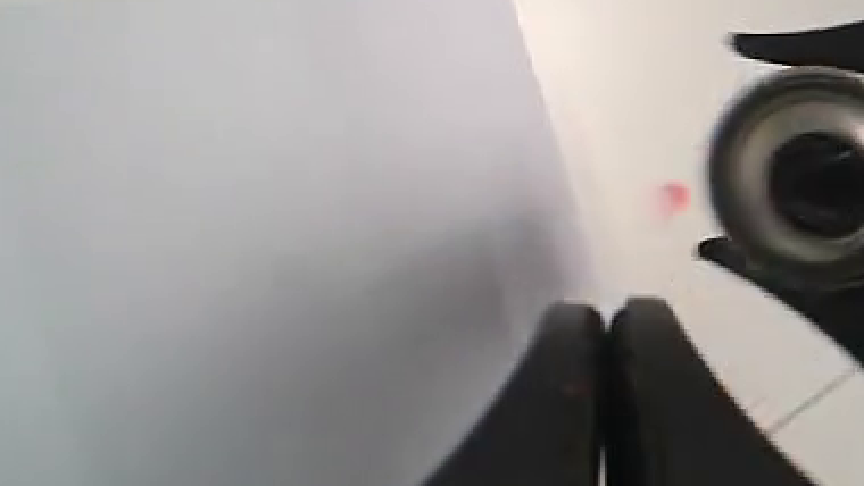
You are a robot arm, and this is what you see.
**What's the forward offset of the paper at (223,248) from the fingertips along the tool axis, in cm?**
approximately 18.6 centimetres

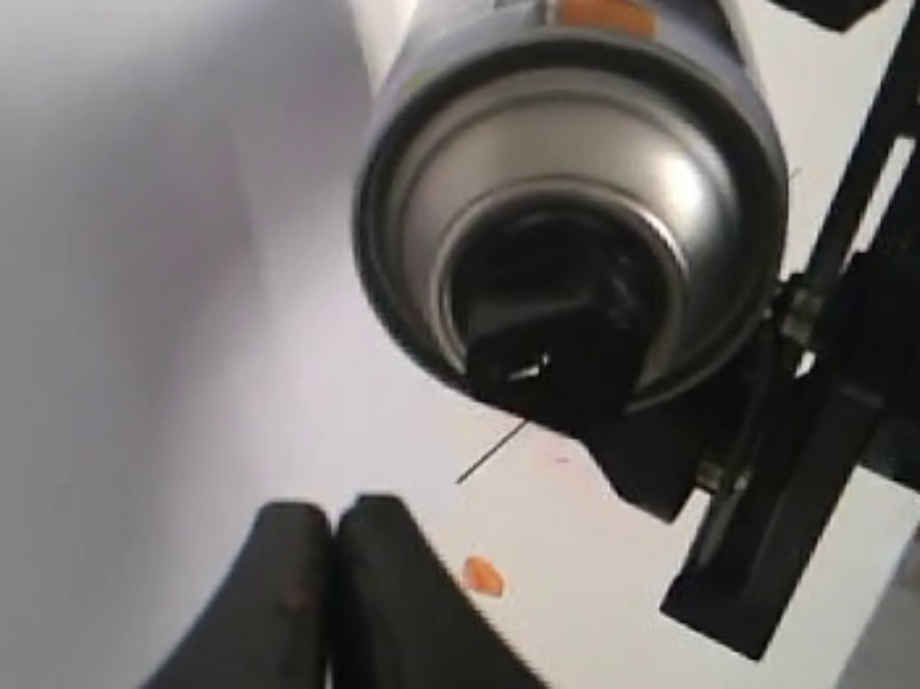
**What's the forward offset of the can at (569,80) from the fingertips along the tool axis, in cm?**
approximately 5.8 centimetres

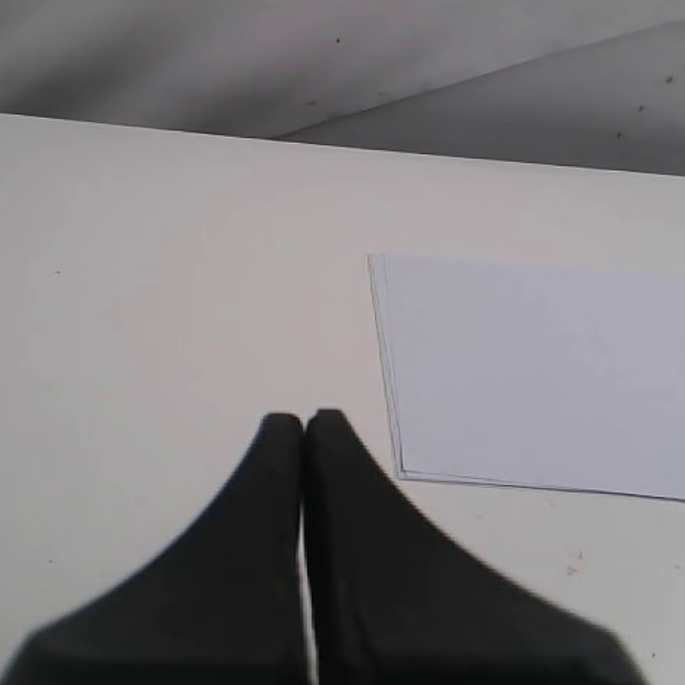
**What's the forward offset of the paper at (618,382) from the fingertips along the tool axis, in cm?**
approximately 27.7 centimetres

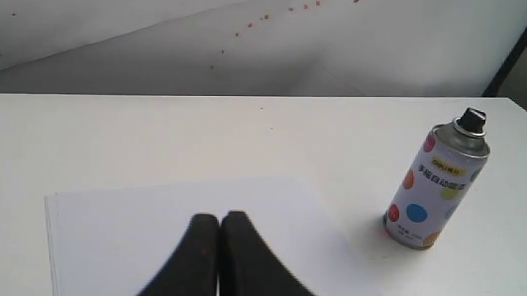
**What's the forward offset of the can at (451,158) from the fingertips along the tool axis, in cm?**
approximately 34.3 centimetres

